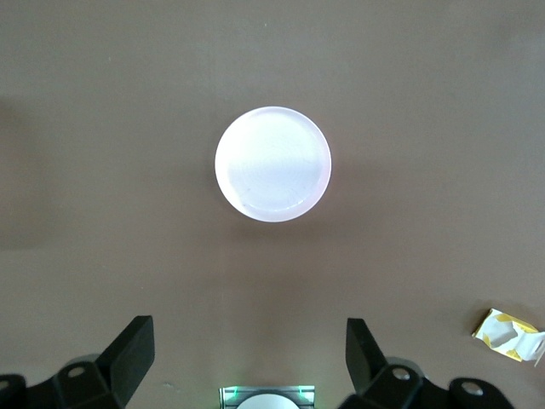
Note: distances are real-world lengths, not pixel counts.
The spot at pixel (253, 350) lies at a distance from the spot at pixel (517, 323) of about 49.7 centimeters.
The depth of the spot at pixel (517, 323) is 60.5 centimeters.
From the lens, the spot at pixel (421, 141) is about 53.2 centimeters away.
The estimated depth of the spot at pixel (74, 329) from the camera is 62.8 centimeters.
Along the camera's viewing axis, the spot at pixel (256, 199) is 55.6 centimeters out.
